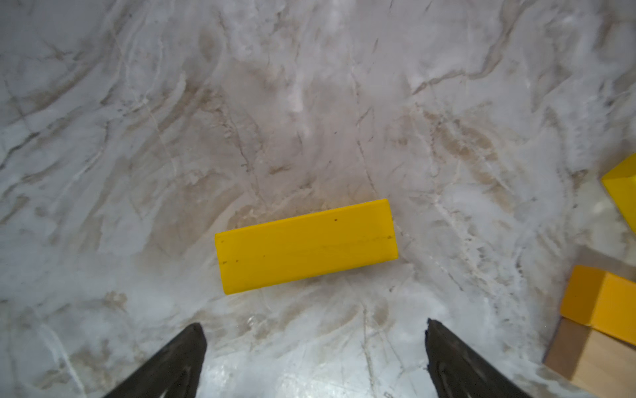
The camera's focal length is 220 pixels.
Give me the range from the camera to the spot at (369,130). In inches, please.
I'd say 5.1 in.

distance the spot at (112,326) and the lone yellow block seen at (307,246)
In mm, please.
It's about 118 mm.

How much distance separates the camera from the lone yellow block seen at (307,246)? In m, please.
0.114 m or so.

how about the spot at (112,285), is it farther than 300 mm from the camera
no

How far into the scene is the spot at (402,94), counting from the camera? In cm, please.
The depth is 13.1 cm.

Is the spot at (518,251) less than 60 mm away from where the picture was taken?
no

